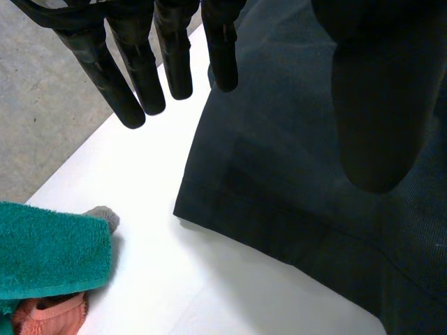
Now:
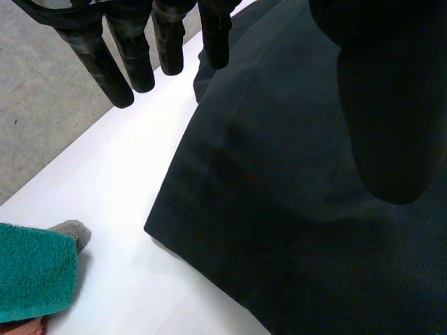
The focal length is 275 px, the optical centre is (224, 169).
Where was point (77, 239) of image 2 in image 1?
[108, 223]
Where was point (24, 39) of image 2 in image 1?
[37, 38]
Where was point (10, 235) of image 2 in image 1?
[51, 219]
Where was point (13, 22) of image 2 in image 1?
[27, 23]
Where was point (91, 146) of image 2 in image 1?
[108, 139]
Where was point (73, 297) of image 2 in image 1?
[110, 275]
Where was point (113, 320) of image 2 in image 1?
[150, 292]
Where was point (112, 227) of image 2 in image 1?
[139, 211]
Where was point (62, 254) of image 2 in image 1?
[98, 235]
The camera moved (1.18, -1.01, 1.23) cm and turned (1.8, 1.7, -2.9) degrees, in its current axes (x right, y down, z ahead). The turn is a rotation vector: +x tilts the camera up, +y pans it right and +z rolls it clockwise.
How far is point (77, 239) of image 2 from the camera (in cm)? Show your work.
Match in image 1: (108, 223)
Lens distortion: small
Corrected for the turn = (108, 223) rotated by (-1.8, -1.7, 2.9) degrees = (95, 227)
Parallax in x = 95 − 77 = 18 px
Pixels from centre = 95 − 224 = -129 px
Depth = (focal length × move right − pixels from centre × move ahead) / parallax = (275 × 1.18 − (-129) × 1.23) / 18 = (324.5 − (-158.67)) / 18 = 483.17 / 18 = 26.8 cm
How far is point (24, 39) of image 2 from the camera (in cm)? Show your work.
Match in image 1: (37, 38)
Lens distortion: small
Corrected for the turn = (37, 38) rotated by (-1.8, -1.7, 2.9) degrees = (35, 36)
Parallax in x = 35 − 24 = 11 px
Pixels from centre = 35 − 224 = -189 px
Depth = (focal length × move right − pixels from centre × move ahead) / parallax = (275 × 1.18 − (-189) × 1.23) / 11 = (324.5 − (-232.47)) / 11 = 556.97 / 11 = 50.6 cm
